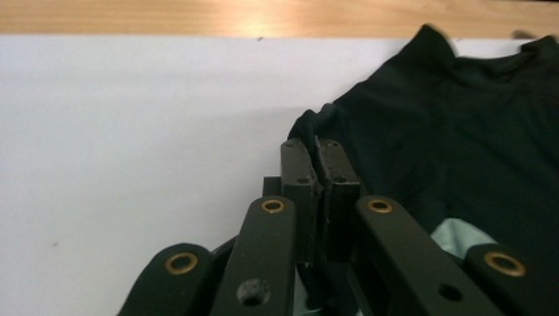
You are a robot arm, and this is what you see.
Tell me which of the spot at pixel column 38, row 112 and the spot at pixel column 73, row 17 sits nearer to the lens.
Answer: The spot at pixel column 38, row 112.
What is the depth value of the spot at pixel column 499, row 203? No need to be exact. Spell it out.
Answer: One hundred seventy-two millimetres.
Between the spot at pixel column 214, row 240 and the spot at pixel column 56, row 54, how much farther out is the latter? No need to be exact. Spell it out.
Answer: Thirty millimetres.
